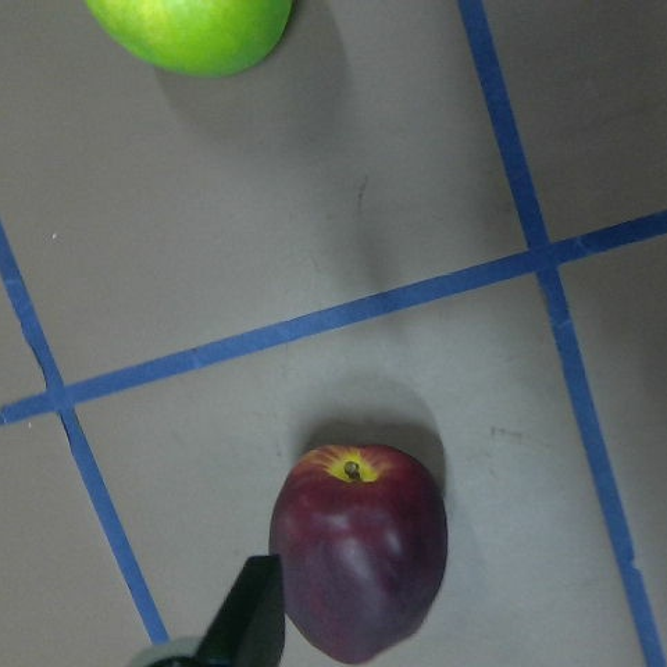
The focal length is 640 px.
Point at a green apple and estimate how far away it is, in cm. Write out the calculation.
Location: (200, 38)
Opposite edges: (113, 38), (280, 38)
Apparent span = 280 - 113 = 167 px
Actual span ≈ 5.8 cm
Depth = focal length · actual span / apparent span = 640 · 5.8 / 167 = 22.2 cm
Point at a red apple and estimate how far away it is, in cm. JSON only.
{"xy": [357, 527], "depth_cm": 24.0}
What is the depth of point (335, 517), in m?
0.241
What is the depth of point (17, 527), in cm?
32.0
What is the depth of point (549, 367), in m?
0.293
